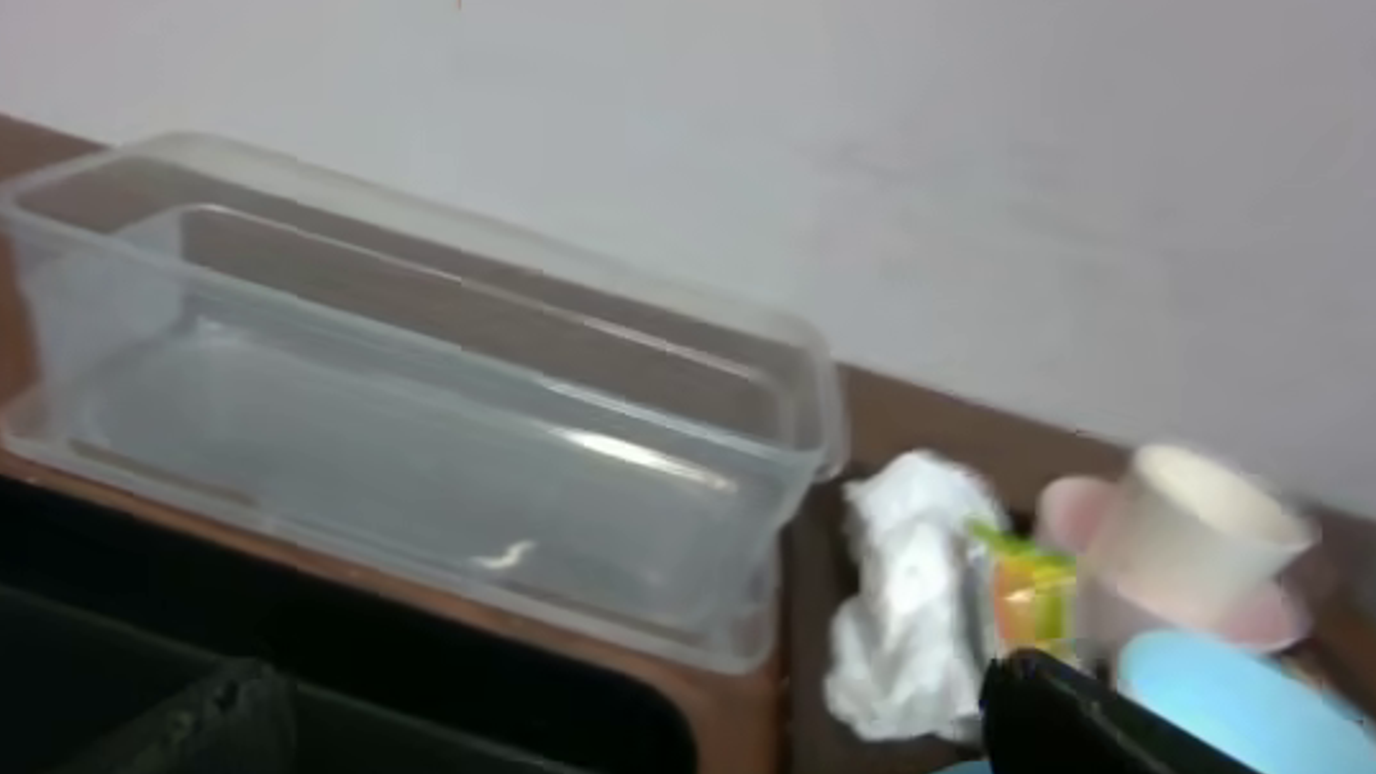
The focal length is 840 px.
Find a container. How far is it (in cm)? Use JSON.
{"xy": [388, 380], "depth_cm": 30.0}
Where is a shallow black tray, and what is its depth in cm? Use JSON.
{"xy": [19, 616], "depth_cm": 27.2}
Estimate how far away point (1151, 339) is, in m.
0.601
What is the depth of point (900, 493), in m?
0.385
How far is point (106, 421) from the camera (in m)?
0.342
